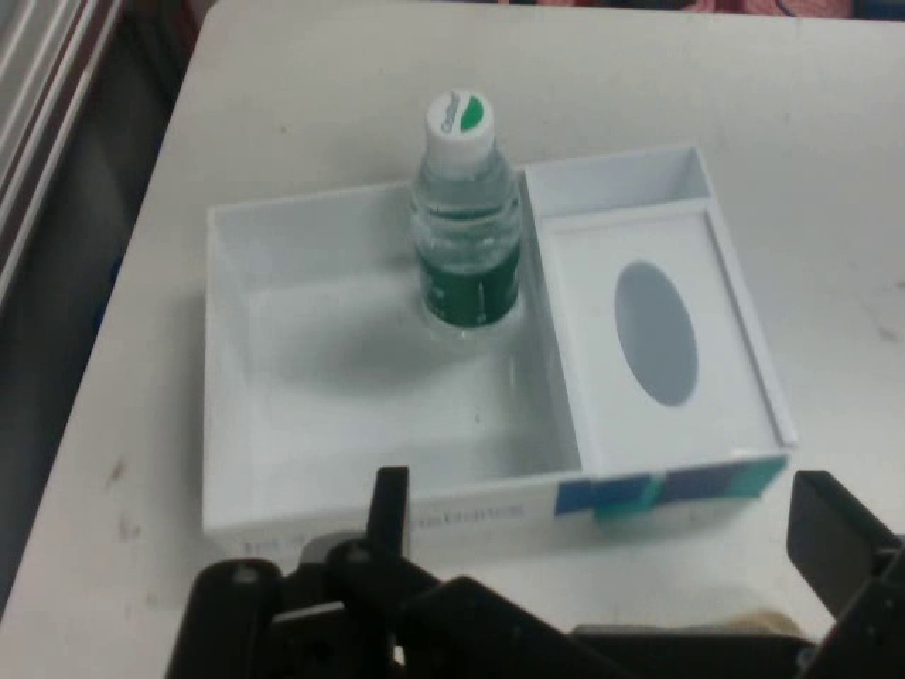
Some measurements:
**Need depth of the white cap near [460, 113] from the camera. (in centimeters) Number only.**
39.6

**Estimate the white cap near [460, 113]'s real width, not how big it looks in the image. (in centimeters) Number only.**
3.0

